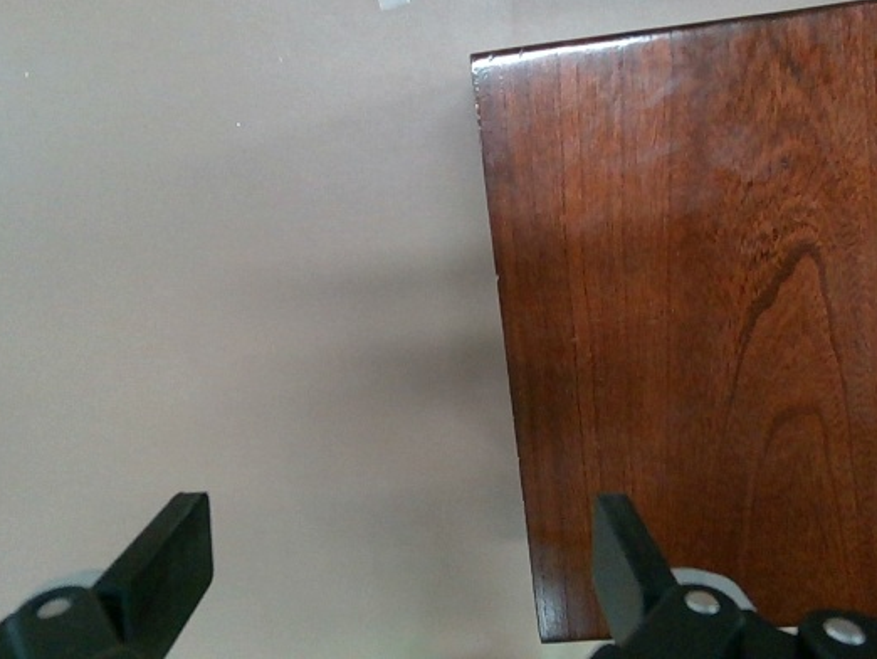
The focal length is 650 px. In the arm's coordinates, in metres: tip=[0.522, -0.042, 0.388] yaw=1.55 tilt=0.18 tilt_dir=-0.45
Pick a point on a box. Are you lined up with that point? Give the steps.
Box: pixel (740, 308)
Where the gripper would land: (466, 218)
Error right in the image ≈ 0.149 m
Error up in the image ≈ -0.008 m
Image right, in the arm's axes = (cos(yaw), sin(yaw)) = (cos(1.55), sin(1.55)) = (0.021, 1.000)
Image up, in the arm's axes = (-sin(yaw), cos(yaw)) = (-1.000, 0.021)
Move = error right · image right + error up · image up = 0.149 · (0.021, 1.000) + (-0.008) · (-1.000, 0.021) = (0.011, 0.149) m
Target = tip + move = (0.522, -0.042) + (0.011, 0.149) = (0.533, 0.107) m
Distance to move = √(0.011² + 0.149²) = 0.149 m
Lined up (within 0.02 m)? 0.149 ≥ 0.02, so no
